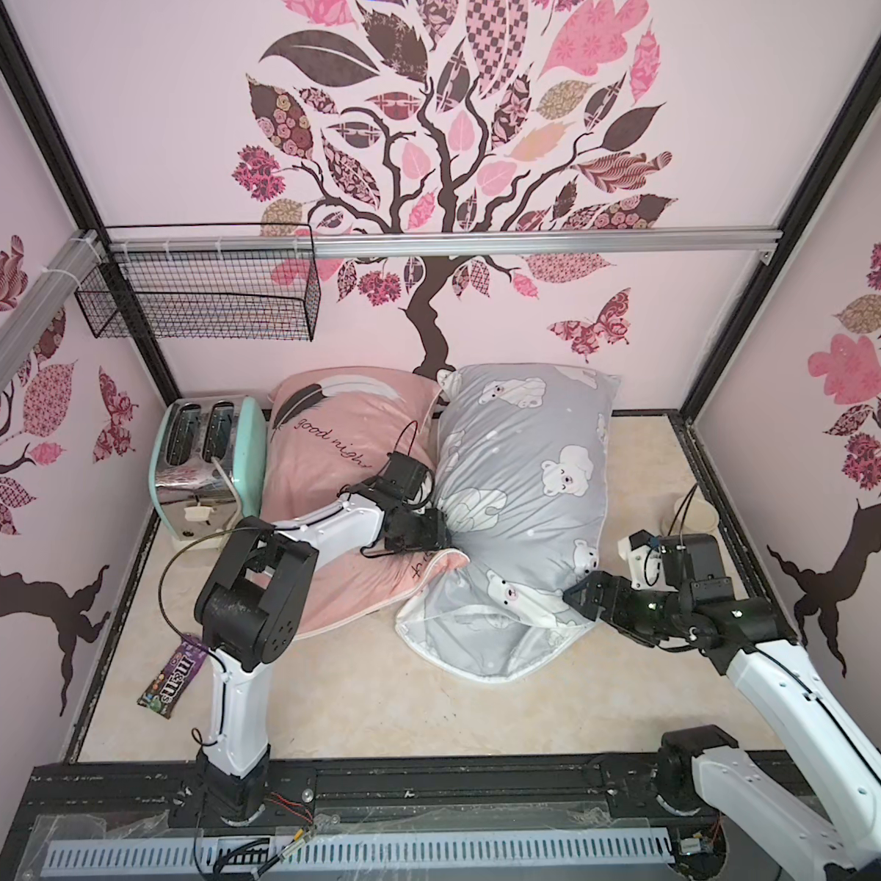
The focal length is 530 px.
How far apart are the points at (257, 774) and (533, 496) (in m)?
0.547
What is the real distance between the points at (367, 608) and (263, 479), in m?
0.306
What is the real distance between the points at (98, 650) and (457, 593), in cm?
64.3
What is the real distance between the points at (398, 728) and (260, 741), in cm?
24.0
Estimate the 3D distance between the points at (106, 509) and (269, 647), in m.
0.528
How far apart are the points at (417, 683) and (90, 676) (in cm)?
56.1
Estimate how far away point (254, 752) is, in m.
0.640
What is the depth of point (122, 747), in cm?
79.6
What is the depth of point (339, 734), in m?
0.810
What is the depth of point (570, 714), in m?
0.826
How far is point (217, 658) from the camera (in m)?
0.550
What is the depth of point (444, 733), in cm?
81.3
